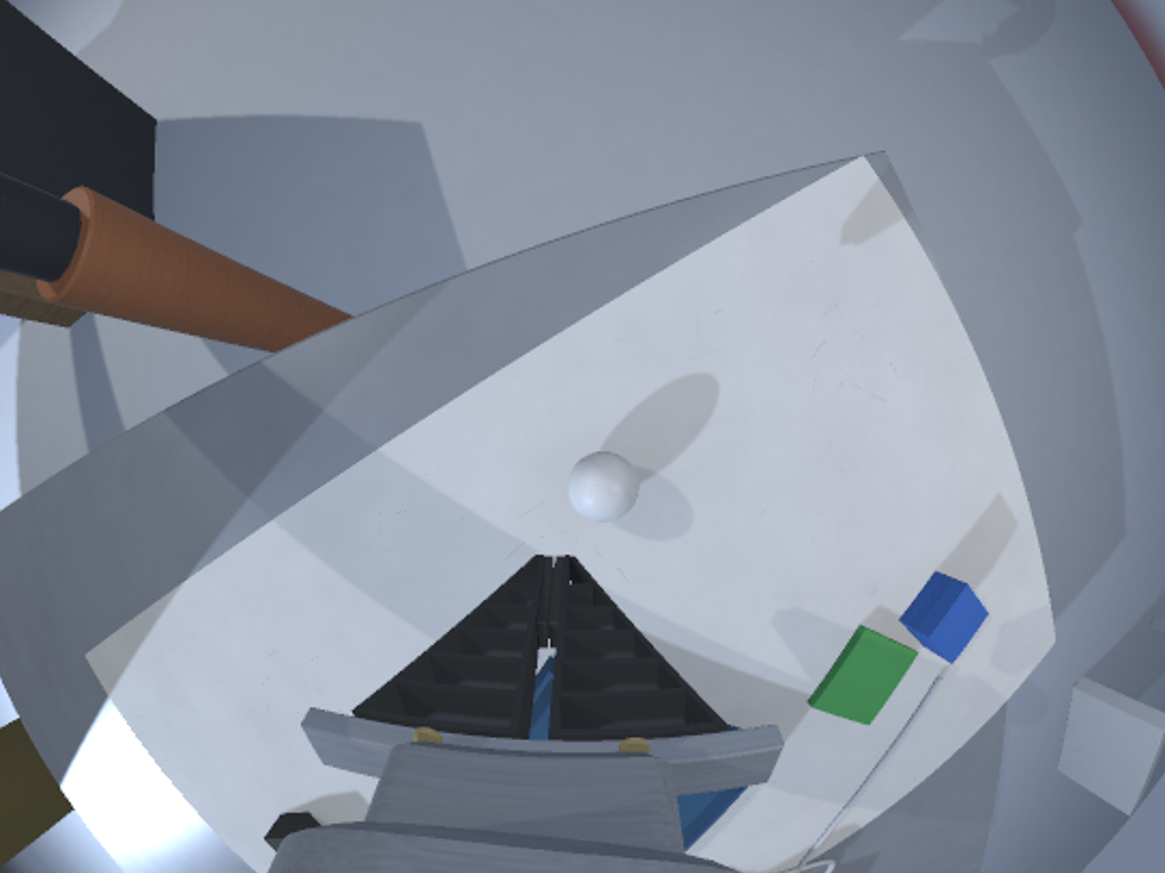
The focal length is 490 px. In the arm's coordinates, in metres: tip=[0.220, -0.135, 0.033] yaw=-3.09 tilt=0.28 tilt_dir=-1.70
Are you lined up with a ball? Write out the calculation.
Ball: pixel (602, 487)
Going straight down, the gripper lands at: (558, 506)
Gap right in the image ~ 0.019 m
Gap up in the image ~ 0.014 m
Image right, in the arm's axes = (cos(yaw), sin(yaw)) = (cos(-3.09), sin(-3.09)) = (-0.999, -0.052)
Image up, in the arm's axes = (-sin(yaw), cos(yaw)) = (0.052, -0.999)
Move = gap right * image right + gap up * image up = 0.019 * (-0.999, -0.052) + 0.014 * (0.052, -0.999) = (-0.018, -0.015) m
Target = tip + move = (0.220, -0.135) + (-0.018, -0.015) = (0.202, -0.150) m
Length of the move = sqrt((-0.018)**2 + (-0.015)**2) = 0.023 m
Lined up (within 0.02 m)? 0.023 >= 0.02, so no
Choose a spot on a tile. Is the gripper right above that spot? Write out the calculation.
Tile: pixel (863, 676)
Going straight down, the gripper lands at: (558, 506)
Gap right in the image ~ 0.175 m
Gap up in the image ~ -0.118 m
Image right, in the arm's axes = (cos(yaw), sin(yaw)) = (cos(-3.09), sin(-3.09)) = (-0.999, -0.052)
Image up, in the arm's axes = (-sin(yaw), cos(yaw)) = (0.052, -0.999)
Move = gap right * image right + gap up * image up = 0.175 * (-0.999, -0.052) + (-0.118) * (0.052, -0.999) = (-0.181, 0.109) m
Target = tip + move = (0.220, -0.135) + (-0.181, 0.109) = (0.039, -0.026) m
Length of the move = sqrt((-0.181)**2 + 0.109**2) = 0.211 m
Lined up (within 0.02 m)? 0.211 >= 0.02, so no
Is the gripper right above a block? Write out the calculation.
Block: pixel (944, 616)
Going straight down, the gripper lands at: (558, 506)
Gap right in the image ~ 0.213 m
Gap up in the image ~ -0.077 m
Image right, in the arm's axes = (cos(yaw), sin(yaw)) = (cos(-3.09), sin(-3.09)) = (-0.999, -0.052)
Image up, in the arm's axes = (-sin(yaw), cos(yaw)) = (0.052, -0.999)
Move = gap right * image right + gap up * image up = 0.213 * (-0.999, -0.052) + (-0.077) * (0.052, -0.999) = (-0.217, 0.066) m
Target = tip + move = (0.220, -0.135) + (-0.217, 0.066) = (0.003, -0.069) m
Length of the move = sqrt((-0.217)**2 + 0.066**2) = 0.227 m
Lined up (within 0.02 m)? 0.227 >= 0.02, so no
